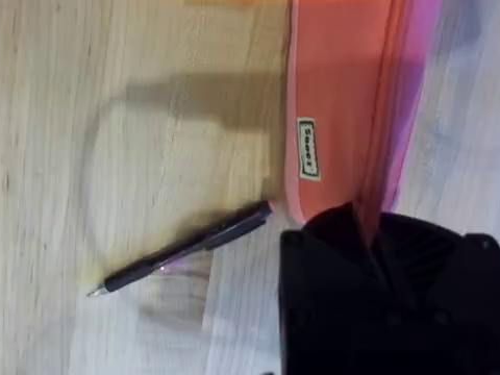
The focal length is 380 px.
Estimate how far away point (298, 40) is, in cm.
21.3
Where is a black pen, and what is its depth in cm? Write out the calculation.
Location: (247, 219)
Edges: (91, 296), (271, 208)
Apparent size = sqrt((271 - 91)**2 + (296 - 208)**2) = 200 px
Actual size ~ 14.5 cm
Distance = focal length * actual size / apparent size = 380 * 14.5 / 200 = 27.6 cm
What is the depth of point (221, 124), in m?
0.263
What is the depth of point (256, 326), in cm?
28.3
